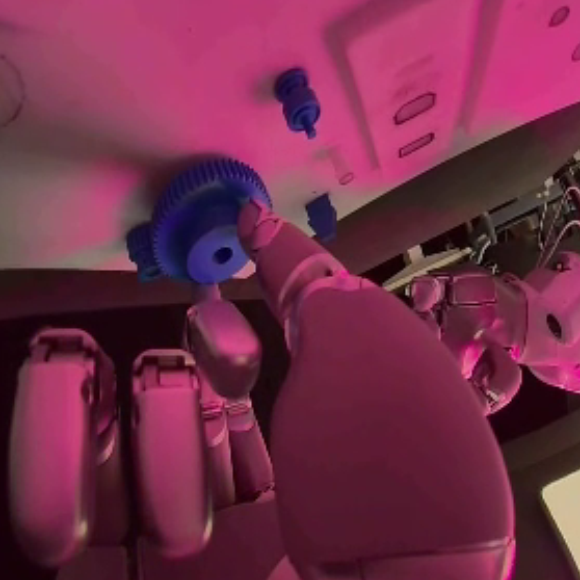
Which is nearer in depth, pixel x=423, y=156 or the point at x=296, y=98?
the point at x=296, y=98
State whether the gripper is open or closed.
Partly closed, around the blue gear
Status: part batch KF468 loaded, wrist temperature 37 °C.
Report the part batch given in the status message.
KF468
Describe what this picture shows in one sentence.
A robot hand reaches toward a large blue gear on a pale surface under pink lighting, with other small blue parts nearby.
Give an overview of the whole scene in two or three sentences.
A robotic hand with jointed fingers has its thumb and a finger at a blue toothed gear, beside a few smaller blue parts on a light surface with recessed shapes. A second robotic hand is visible on the right, with some wires and equipment behind it. Strong pink light tints everything.
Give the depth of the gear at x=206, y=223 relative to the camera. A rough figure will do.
~12 centimeters
